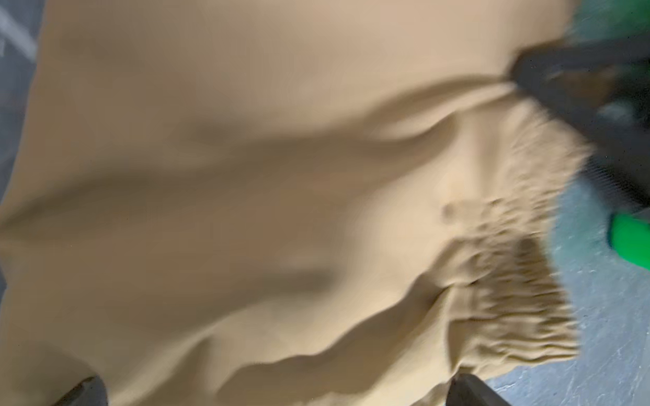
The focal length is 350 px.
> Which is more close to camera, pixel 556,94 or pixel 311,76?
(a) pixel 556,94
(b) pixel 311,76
(b) pixel 311,76
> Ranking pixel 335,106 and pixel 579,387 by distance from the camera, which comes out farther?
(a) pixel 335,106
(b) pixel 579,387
(b) pixel 579,387
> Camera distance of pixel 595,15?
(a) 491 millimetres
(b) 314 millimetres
(b) 314 millimetres
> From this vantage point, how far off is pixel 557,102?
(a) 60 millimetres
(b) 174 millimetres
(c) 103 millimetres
(b) 174 millimetres
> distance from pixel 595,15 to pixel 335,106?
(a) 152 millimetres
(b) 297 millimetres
(b) 297 millimetres
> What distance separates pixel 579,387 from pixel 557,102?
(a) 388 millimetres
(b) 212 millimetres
(a) 388 millimetres
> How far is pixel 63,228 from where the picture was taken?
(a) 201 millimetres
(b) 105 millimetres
(b) 105 millimetres
